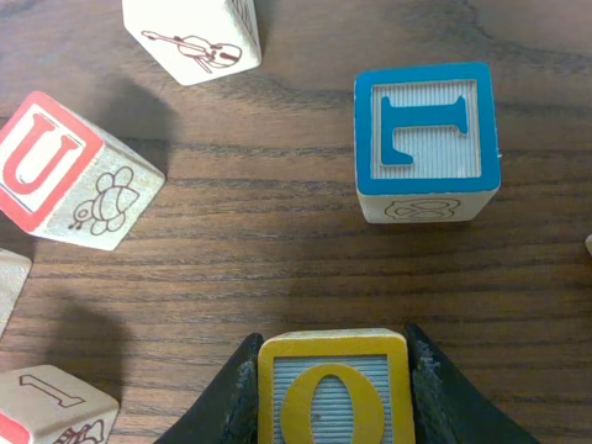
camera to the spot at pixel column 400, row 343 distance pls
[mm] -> 76
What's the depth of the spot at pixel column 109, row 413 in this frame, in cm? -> 11.6
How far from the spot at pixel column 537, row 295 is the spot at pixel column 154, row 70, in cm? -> 14.1
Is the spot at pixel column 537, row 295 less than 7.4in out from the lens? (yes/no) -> yes
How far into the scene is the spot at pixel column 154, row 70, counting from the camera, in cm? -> 14.4
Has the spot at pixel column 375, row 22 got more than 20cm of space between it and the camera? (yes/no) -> no
